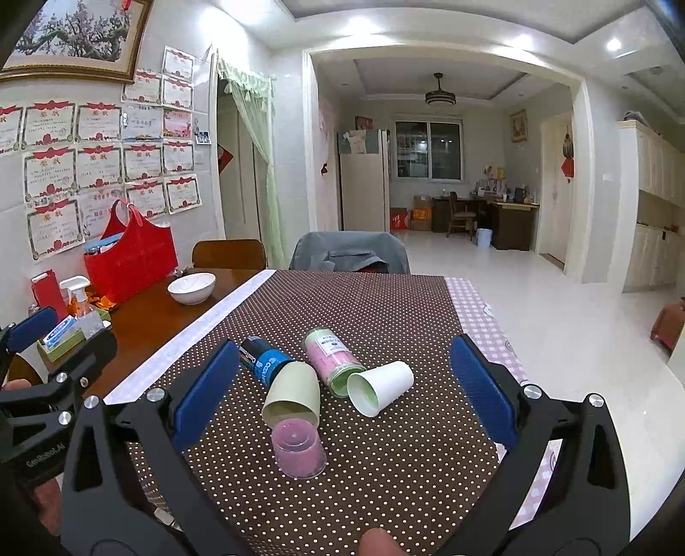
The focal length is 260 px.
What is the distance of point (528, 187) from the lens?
3.441 meters

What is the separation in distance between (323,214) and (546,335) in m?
2.518

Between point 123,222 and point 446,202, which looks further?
point 446,202

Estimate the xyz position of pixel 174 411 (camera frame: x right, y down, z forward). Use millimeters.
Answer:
(-54, 47, 62)

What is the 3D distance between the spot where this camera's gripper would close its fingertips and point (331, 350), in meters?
0.306

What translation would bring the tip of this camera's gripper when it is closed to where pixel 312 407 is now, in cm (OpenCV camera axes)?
(-4.2, 14.8, 17.5)

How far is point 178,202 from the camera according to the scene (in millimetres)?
1253

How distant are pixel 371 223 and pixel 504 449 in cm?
395.6

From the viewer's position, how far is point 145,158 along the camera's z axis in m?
0.958

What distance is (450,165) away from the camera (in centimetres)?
464.4

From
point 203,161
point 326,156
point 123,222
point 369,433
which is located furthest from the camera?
point 326,156

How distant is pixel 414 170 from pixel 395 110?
4.192 feet

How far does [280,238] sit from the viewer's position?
2.614 metres

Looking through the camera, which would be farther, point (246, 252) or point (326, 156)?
point (326, 156)

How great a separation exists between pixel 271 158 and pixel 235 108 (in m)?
0.659

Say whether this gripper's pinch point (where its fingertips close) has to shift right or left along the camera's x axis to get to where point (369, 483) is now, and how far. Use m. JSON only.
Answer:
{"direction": "right", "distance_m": 0.030}

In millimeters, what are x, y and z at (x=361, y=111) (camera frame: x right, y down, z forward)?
(344, -2954, 4500)

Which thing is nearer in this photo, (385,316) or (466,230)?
(385,316)

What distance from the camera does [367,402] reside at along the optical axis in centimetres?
37.8

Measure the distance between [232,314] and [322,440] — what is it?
462 millimetres

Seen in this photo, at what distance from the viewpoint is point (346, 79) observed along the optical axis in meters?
3.245

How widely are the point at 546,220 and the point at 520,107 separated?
2038 mm

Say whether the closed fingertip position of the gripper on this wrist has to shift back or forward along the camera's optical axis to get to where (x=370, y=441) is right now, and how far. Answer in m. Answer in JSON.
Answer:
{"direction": "forward", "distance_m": 0.179}

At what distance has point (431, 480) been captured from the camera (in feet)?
0.762

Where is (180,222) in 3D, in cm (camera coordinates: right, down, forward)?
(-93.3, -24.1, 129.1)

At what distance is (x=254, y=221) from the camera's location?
2.541m

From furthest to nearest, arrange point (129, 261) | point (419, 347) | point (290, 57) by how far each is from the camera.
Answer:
point (290, 57) → point (129, 261) → point (419, 347)
